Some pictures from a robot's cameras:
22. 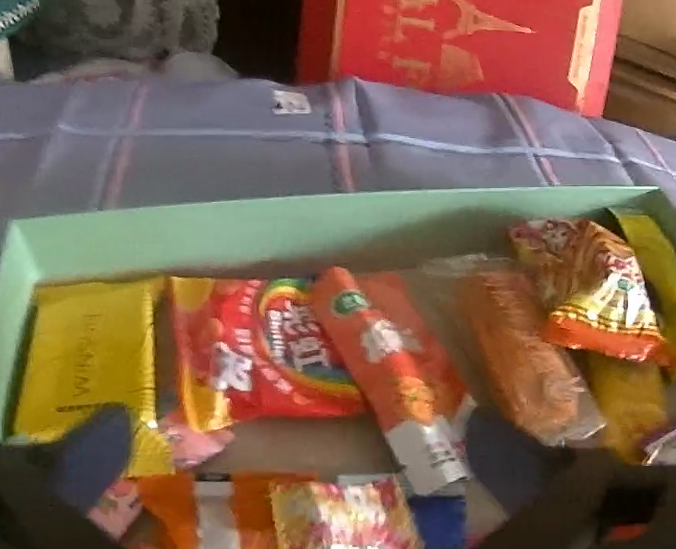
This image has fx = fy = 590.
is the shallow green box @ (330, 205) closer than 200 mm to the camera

no

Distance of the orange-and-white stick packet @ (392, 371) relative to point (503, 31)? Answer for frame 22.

roughly 437 mm

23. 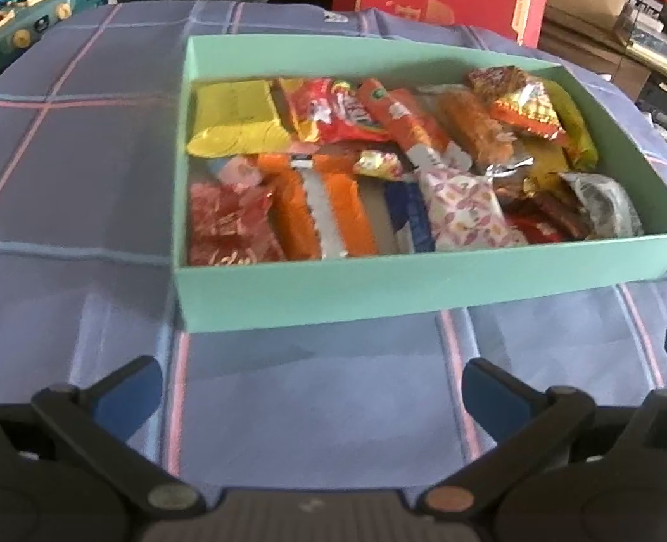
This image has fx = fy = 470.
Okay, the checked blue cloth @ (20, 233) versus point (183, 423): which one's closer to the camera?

point (183, 423)

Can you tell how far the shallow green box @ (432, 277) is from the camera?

roughly 249 mm

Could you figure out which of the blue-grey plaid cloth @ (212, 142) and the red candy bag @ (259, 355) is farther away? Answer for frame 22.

the blue-grey plaid cloth

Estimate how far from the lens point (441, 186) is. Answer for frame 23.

roughly 305 mm

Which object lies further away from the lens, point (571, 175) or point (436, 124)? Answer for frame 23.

point (436, 124)

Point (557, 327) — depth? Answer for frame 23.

roughly 288 mm

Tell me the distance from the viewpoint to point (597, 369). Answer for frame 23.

roughly 272 mm

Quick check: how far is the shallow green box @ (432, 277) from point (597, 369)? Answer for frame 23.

roughly 139 mm

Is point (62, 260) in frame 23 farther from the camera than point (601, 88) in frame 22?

no

